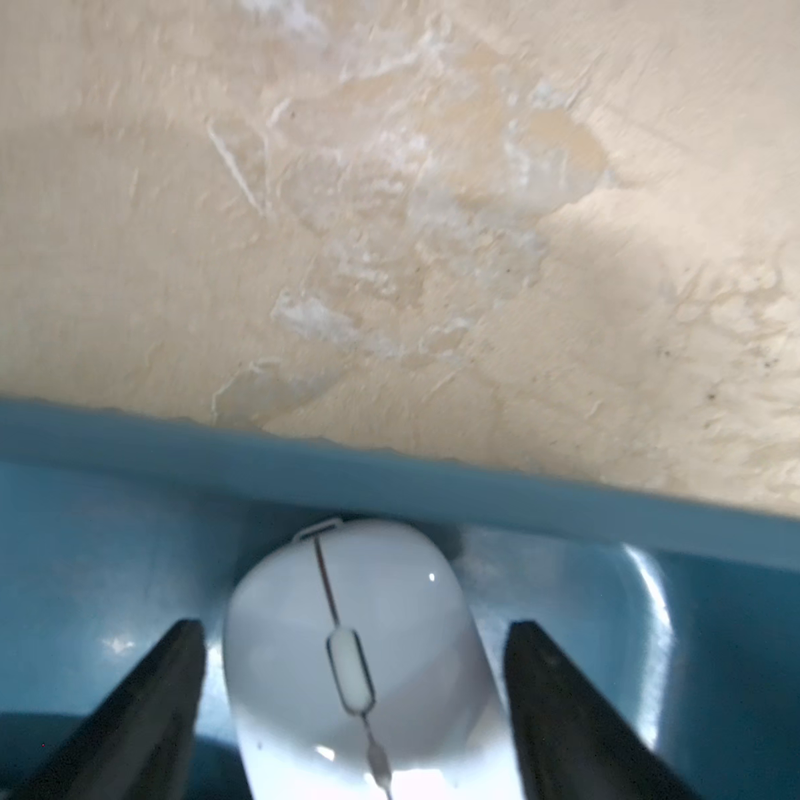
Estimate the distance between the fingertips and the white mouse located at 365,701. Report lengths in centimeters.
Approximately 1.1cm.
